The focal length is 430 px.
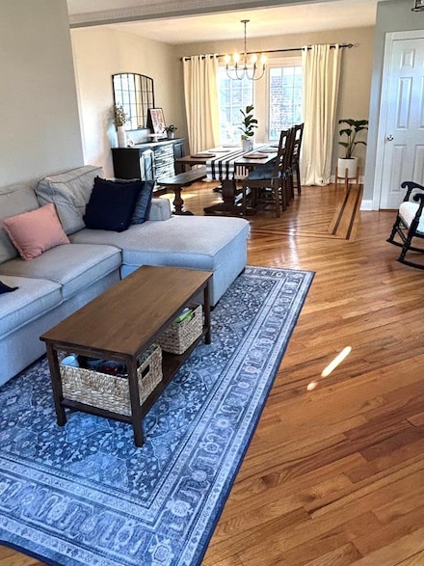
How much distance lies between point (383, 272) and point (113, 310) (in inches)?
98.4

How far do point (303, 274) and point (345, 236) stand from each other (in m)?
1.24

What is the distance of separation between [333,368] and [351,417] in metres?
0.39

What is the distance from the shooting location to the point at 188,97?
306 inches

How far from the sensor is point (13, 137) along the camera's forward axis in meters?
3.29

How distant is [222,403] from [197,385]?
197 millimetres

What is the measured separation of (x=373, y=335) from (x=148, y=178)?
4.43 metres

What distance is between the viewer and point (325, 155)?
723cm

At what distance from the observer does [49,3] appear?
3.44 meters

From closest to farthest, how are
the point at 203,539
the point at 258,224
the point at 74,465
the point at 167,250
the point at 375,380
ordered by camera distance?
the point at 203,539 → the point at 74,465 → the point at 375,380 → the point at 167,250 → the point at 258,224

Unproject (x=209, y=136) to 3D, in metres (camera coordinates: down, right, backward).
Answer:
(-2.80, -0.05, -7.96)

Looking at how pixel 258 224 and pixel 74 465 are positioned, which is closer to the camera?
pixel 74 465

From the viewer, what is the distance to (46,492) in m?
1.77

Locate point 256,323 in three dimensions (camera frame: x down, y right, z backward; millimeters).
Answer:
(258, 295, -2946)

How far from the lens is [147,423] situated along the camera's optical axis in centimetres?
210

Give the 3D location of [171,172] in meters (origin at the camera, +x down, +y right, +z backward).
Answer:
(-1.88, -0.69, -7.08)

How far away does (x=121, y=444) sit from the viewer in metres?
2.00

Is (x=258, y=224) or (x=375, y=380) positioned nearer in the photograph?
(x=375, y=380)

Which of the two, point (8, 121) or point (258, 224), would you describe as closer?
point (8, 121)

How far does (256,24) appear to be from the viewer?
5.94 metres

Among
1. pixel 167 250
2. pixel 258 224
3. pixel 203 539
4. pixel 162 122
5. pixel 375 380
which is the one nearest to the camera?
pixel 203 539

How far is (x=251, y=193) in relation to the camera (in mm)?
6104

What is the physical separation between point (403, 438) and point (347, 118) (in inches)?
247
